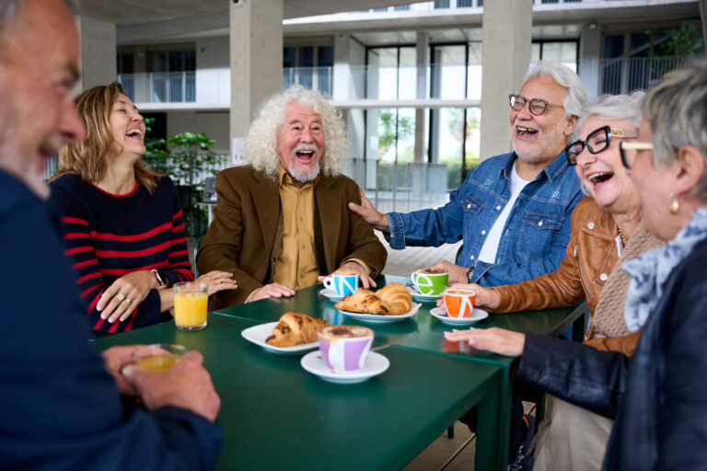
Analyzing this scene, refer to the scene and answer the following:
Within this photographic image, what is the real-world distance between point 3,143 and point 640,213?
1640 millimetres

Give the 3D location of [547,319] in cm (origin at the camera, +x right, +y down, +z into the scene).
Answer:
(57, 25, 179)

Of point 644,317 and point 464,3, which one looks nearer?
point 644,317

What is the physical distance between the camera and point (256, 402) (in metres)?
1.06

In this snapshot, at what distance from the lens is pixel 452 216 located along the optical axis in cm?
299

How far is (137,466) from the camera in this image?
0.63 metres

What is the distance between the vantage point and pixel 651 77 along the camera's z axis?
15.4 m

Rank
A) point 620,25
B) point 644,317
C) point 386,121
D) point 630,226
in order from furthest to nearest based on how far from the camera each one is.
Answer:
point 386,121
point 620,25
point 630,226
point 644,317

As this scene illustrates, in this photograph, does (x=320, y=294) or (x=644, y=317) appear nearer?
(x=644, y=317)

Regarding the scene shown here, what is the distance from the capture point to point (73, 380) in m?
0.58

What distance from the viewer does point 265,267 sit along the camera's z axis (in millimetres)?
2553

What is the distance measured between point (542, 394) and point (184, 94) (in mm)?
18479

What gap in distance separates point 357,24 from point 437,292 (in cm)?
1662

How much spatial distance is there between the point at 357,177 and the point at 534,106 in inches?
482

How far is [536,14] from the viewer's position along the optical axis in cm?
1562

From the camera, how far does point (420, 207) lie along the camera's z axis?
14336 millimetres

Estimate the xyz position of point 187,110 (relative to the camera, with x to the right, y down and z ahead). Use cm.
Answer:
(-541, -406, 1988)

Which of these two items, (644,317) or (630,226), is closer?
(644,317)

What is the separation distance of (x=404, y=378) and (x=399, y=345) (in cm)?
23

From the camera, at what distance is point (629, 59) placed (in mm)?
15977

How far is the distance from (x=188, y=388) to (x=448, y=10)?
17.0m

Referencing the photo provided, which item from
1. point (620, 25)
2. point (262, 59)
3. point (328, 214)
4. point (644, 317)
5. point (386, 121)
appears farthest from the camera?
point (386, 121)

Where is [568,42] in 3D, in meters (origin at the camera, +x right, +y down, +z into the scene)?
(6.32, -5.67, 17.94)
